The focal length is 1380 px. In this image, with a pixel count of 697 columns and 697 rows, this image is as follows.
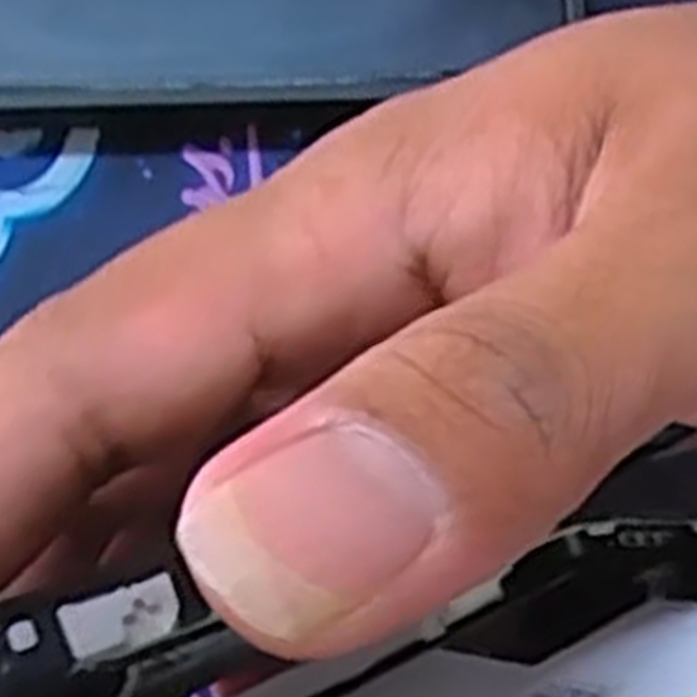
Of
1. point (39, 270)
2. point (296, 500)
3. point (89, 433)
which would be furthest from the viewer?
point (39, 270)

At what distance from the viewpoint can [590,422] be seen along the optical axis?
127mm

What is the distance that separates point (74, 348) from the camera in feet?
0.483

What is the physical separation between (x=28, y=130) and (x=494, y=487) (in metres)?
0.188

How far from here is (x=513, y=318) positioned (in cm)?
12.8

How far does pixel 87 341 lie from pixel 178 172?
14.0 centimetres

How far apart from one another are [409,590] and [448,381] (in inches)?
0.75

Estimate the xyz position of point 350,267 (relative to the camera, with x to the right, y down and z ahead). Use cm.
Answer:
(0.0, -0.9, 15.2)

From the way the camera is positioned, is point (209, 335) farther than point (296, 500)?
Yes

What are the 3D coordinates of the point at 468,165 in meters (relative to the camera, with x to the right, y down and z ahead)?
(0.013, -0.020, 0.151)

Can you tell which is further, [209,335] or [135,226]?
[135,226]

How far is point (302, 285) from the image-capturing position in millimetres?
152

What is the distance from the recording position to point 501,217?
0.495ft

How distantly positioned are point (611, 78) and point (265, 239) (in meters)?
0.042

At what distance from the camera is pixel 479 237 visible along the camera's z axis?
0.497ft

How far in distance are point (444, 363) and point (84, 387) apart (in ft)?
0.140

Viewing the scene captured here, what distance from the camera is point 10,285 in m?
0.275

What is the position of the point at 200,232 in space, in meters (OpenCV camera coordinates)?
(-0.016, -0.013, 0.154)

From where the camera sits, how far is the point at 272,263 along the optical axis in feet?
0.497

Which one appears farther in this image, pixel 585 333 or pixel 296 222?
pixel 296 222

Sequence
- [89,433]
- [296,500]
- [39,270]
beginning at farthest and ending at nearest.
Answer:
1. [39,270]
2. [89,433]
3. [296,500]

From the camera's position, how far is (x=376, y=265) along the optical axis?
0.152 m

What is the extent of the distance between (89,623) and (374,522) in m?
0.025
